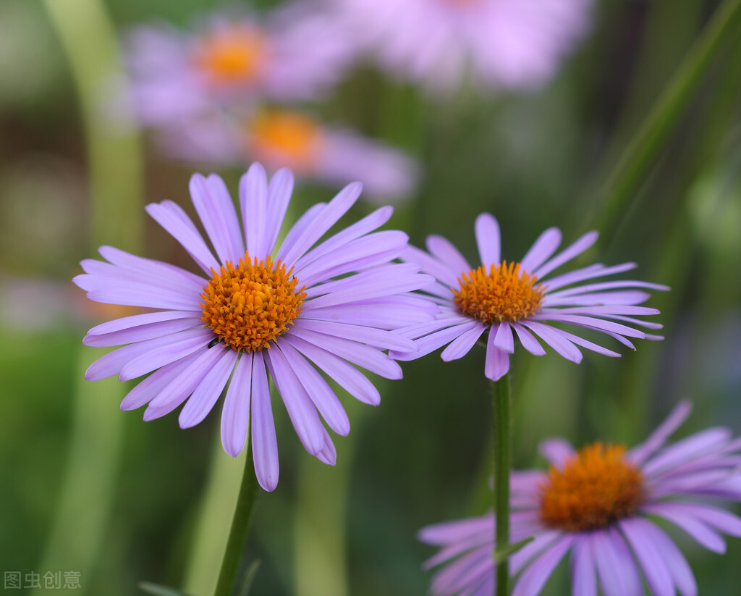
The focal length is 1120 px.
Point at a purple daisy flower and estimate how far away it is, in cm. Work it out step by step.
Location: (257, 314)
Edge pixels: (83, 341), (430, 279)
Size in the image = sqrt((430 - 83)^2 + (341 - 279)^2) = 352 px
True size: about 4.5 cm
Depth = focal length * true size / size in the image = 1120 * 4.5 / 352 = 14.3 cm
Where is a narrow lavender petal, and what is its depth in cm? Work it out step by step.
Location: (263, 427)
Edge pixels: (257, 353), (269, 491)
Size in the image = sqrt((269 - 257)^2 + (491 - 353)^2) = 139 px
True size: about 1.6 cm
Depth = focal length * true size / size in the image = 1120 * 1.6 / 139 = 12.9 cm
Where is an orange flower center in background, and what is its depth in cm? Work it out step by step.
Location: (591, 489)
Edge pixels: (540, 513), (638, 468)
Size in the image = sqrt((638 - 540)^2 + (513 - 468)^2) = 108 px
True size: about 1.5 cm
Depth = focal length * true size / size in the image = 1120 * 1.5 / 108 = 15.6 cm
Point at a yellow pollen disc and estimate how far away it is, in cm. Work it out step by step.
Location: (250, 303)
Edge pixels: (202, 320), (302, 287)
Size in the image = sqrt((302 - 202)^2 + (320 - 287)^2) = 105 px
True size: about 1.4 cm
Depth = focal length * true size / size in the image = 1120 * 1.4 / 105 = 14.9 cm
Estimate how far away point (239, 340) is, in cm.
14.4
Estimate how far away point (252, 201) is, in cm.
15.2
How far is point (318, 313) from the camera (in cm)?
14.6
